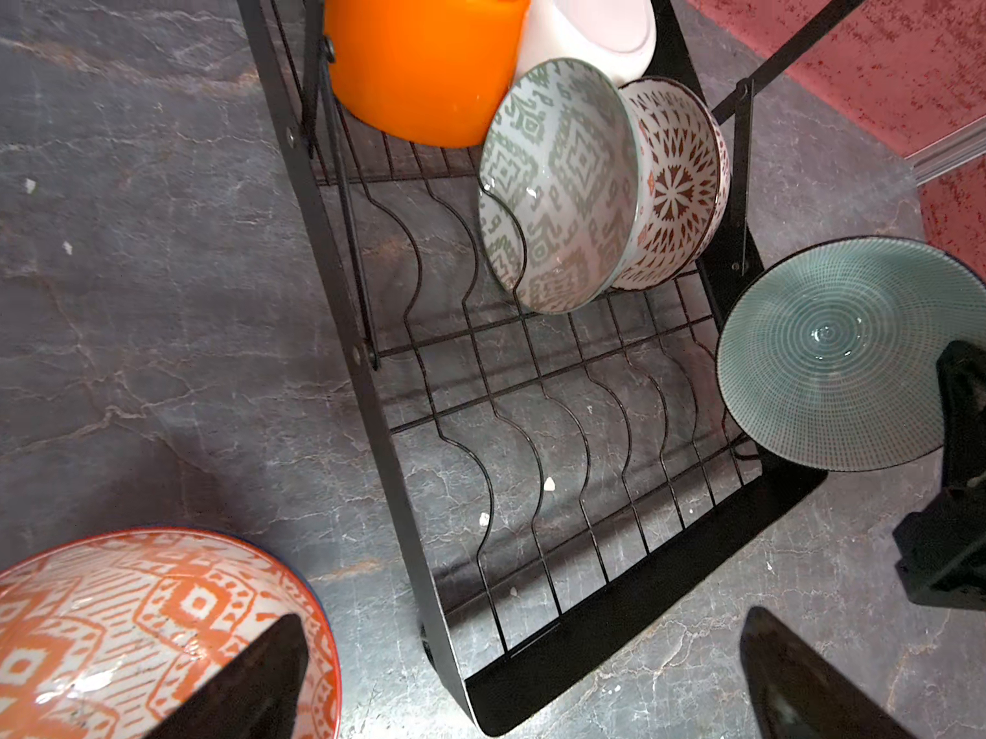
To push the orange geometric bowl at pixel (76, 646) aside, should the gripper travel along the right or left part of the frame? left
From the point of view of a person staring straight into this camera, is the teal dotted bowl at pixel (850, 350) toward their right or left? left
